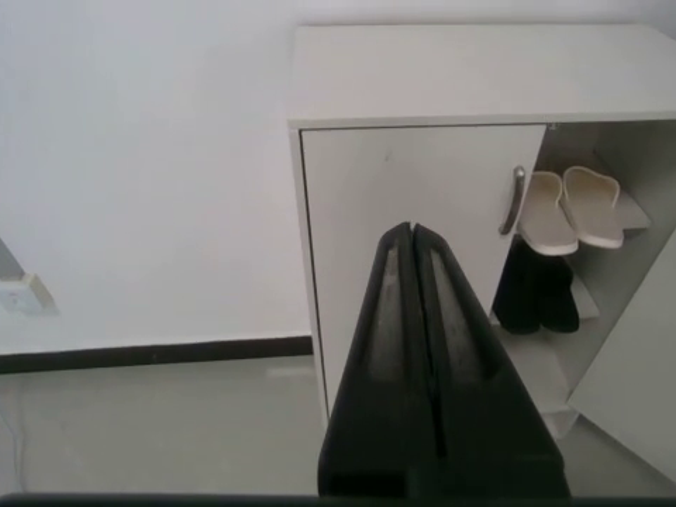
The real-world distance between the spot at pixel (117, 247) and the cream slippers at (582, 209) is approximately 865 millimetres.
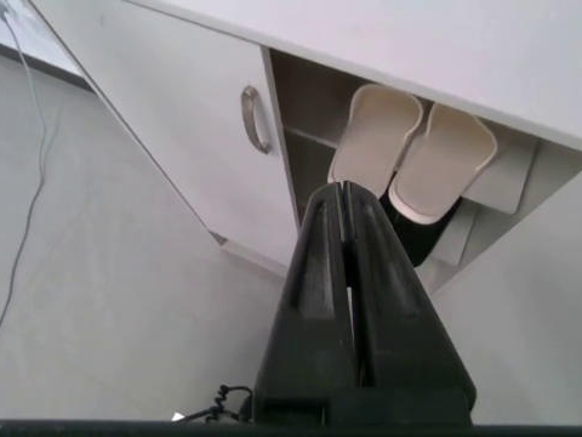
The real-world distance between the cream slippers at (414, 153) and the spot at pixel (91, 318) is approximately 1066 millimetres.
